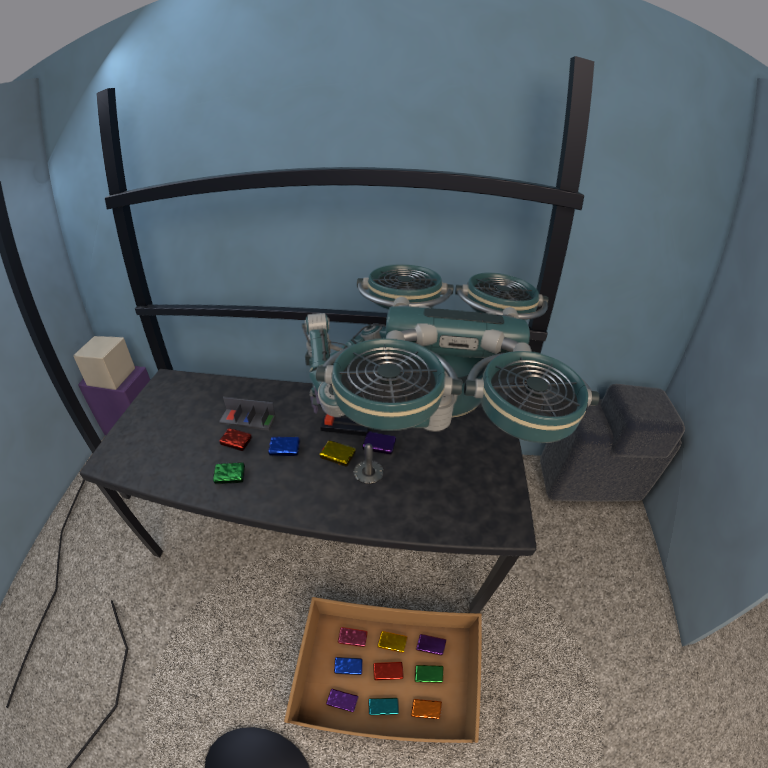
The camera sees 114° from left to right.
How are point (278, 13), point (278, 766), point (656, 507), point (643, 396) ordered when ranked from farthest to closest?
point (656, 507) > point (643, 396) > point (278, 13) > point (278, 766)

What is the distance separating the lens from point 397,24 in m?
1.006

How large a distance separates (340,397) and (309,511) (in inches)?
22.53

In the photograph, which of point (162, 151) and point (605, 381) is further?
point (605, 381)

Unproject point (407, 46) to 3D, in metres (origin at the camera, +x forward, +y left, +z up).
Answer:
(1.064, -0.089, 1.283)

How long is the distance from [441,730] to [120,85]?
3.195m

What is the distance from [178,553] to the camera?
167.8 centimetres

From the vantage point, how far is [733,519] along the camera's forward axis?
1142 mm

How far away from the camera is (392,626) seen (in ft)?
4.798

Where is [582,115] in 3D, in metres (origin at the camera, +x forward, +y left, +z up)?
(0.933, -0.655, 0.886)

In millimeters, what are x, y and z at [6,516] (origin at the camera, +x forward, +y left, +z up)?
(1337, 2153, -756)

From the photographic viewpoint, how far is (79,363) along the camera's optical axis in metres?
1.867

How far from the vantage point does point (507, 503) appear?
3.896ft

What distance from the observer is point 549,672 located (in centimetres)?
125.0

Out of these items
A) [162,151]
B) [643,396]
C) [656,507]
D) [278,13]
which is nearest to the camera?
[278,13]

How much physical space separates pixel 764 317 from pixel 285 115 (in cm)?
221.6

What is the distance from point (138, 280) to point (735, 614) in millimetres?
3116

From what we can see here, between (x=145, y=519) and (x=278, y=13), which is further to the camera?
(x=145, y=519)

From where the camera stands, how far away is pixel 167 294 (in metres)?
1.870

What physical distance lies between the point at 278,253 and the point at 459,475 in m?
1.256

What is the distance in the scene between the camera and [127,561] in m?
1.586

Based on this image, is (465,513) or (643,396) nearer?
(465,513)

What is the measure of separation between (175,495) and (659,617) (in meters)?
2.301
